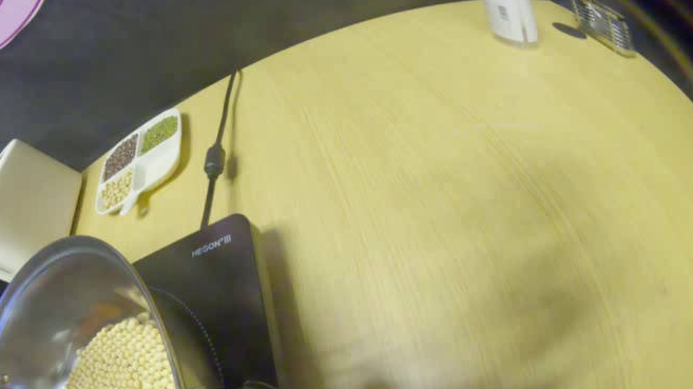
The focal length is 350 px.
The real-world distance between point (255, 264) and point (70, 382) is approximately 22.7 cm.
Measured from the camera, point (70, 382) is 17.9 cm away.
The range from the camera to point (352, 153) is 31.6 cm.
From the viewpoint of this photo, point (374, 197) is 28.0 cm away.
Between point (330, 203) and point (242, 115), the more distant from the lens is point (242, 115).
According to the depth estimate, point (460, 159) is 27.9 cm from the camera.
